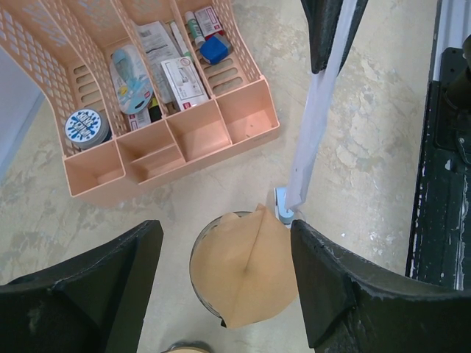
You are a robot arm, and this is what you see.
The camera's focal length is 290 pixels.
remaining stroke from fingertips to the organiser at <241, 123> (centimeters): 33
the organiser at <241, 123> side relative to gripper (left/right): right
